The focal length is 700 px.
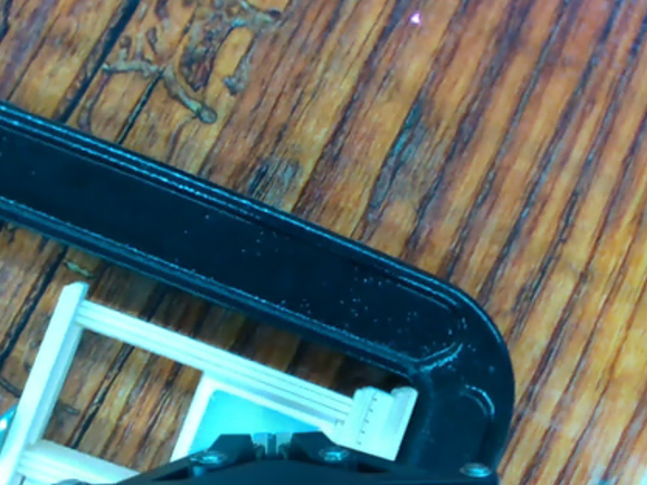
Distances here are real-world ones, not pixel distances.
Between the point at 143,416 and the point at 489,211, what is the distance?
176mm

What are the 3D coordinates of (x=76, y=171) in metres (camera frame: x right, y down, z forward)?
(-0.102, -0.030, 0.285)

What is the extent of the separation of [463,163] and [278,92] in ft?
0.286

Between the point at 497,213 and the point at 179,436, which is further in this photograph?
the point at 497,213

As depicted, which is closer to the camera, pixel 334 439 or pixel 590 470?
pixel 334 439

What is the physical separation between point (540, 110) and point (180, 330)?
18.6 cm

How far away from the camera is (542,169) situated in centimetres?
31.9

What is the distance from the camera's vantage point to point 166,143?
0.302 meters

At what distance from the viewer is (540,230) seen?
31.8 cm

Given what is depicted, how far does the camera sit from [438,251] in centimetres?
31.2

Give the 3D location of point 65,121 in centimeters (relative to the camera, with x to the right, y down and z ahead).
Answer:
(-11.1, -5.2, 29.8)

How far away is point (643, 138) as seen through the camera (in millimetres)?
325

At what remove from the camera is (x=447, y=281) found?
0.312 metres

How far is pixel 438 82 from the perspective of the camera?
316mm

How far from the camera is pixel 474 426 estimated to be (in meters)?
0.294

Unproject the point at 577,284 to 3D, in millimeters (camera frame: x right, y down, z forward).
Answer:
(112, 19, 319)

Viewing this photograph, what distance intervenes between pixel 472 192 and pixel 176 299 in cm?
13.8

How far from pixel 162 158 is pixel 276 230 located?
0.197 feet

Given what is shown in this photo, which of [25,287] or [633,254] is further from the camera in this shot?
[633,254]

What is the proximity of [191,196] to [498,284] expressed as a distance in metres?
0.140

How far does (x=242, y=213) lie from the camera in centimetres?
29.1
